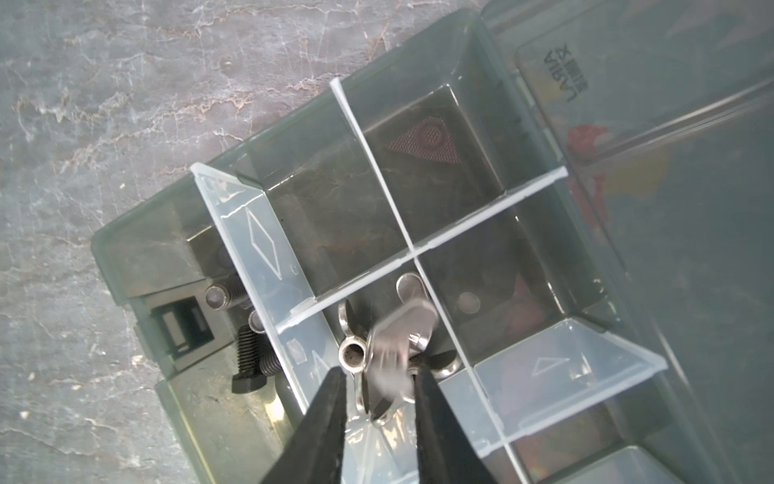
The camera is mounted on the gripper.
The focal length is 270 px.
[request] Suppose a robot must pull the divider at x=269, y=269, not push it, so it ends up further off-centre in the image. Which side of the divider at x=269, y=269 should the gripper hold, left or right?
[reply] left
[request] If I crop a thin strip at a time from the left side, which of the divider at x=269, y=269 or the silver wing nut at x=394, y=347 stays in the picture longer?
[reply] the silver wing nut
